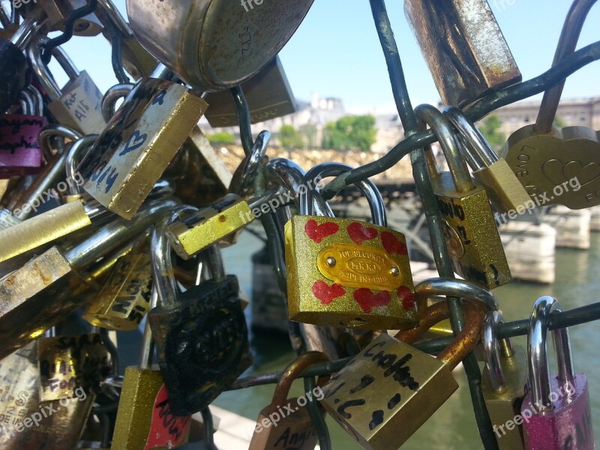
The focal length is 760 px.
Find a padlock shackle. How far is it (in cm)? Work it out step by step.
Position in the image: (542, 351)
Edges: (545, 295), (548, 408)
Apparent size = √((548 - 545)² + (408 - 295)²) = 113 px
Real size ≈ 3.7 cm
Depth = focal length · real size / apparent size = 760 · 3.7 / 113 = 24.9 cm
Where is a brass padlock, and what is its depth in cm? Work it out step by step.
Position in the image: (464, 210)
Edges: (427, 105), (491, 288)
Apparent size = √((491 - 427)² + (288 - 105)²) = 194 px
Real size ≈ 6.6 cm
Depth = focal length · real size / apparent size = 760 · 6.6 / 194 = 25.9 cm
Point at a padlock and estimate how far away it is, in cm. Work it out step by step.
Position in the image: (196, 330)
Edges: (179, 211), (208, 405)
Apparent size = √((208 - 179)² + (405 - 211)²) = 196 px
Real size ≈ 8.0 cm
Depth = focal length · real size / apparent size = 760 · 8.0 / 196 = 31.0 cm
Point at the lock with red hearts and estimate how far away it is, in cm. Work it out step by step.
Position in the image: (346, 266)
Edges: (300, 191), (387, 328)
Apparent size = √((387 - 300)² + (328 - 191)²) = 162 px
Real size ≈ 5.7 cm
Depth = focal length · real size / apparent size = 760 · 5.7 / 162 = 26.7 cm
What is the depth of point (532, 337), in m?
0.25
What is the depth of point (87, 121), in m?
0.46
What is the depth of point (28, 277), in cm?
31.0
